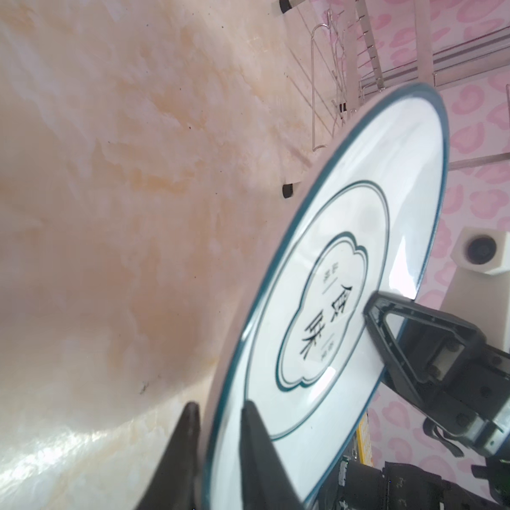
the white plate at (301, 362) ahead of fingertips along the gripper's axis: 5 cm.
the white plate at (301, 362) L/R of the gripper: Right.
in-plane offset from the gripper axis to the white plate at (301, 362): Right by 5 cm, down by 3 cm.
